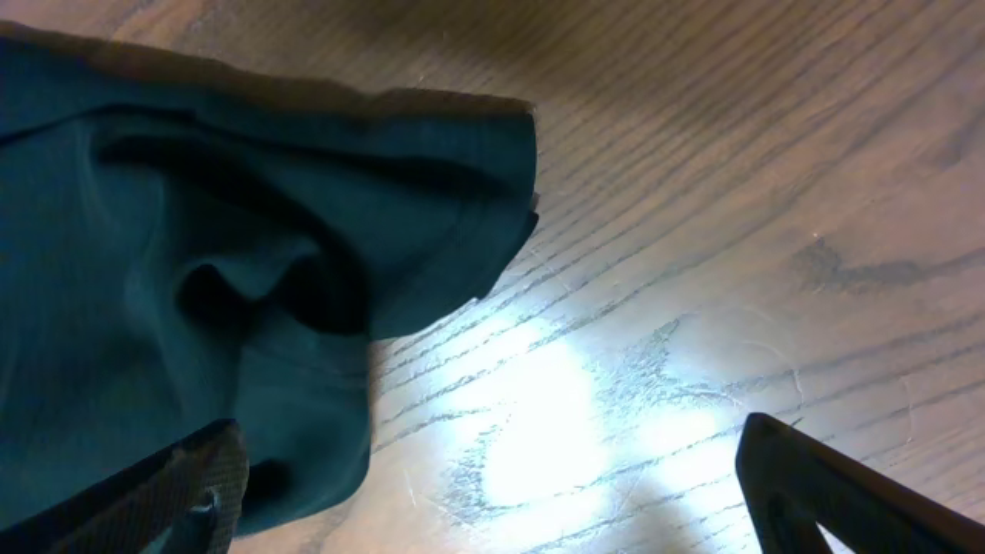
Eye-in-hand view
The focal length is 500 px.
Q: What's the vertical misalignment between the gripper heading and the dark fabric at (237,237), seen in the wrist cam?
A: Up by 0.007 metres
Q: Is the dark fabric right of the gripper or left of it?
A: Left
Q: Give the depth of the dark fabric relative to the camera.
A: Roughly 0.184 metres
